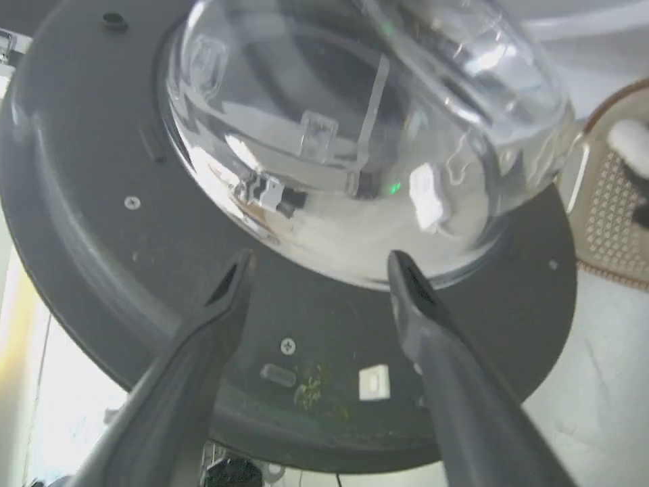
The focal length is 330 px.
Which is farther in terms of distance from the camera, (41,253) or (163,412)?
(41,253)

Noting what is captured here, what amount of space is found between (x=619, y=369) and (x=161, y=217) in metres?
0.609

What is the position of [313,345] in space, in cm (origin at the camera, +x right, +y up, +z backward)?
(-0.6, -5.3, -17.4)

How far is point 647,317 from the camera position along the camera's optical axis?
17.54 inches

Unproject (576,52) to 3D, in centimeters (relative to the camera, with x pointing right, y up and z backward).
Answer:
(31.3, 23.8, -40.9)

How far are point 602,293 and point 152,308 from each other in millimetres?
616

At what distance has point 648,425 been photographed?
0.418 metres

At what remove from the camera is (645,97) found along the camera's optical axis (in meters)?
0.387

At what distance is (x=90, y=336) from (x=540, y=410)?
0.667 meters

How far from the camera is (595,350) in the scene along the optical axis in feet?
1.636

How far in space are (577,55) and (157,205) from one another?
0.520m

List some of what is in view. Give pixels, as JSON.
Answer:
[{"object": "dark inner ring", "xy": [89, 238]}, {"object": "bowl", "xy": [355, 135]}]

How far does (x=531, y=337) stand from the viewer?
0.739 feet

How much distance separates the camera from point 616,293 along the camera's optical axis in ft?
1.604

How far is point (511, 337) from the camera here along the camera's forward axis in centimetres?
22.4

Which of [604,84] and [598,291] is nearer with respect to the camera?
[604,84]

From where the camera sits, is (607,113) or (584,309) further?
(584,309)

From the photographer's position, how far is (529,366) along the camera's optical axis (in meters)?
0.220
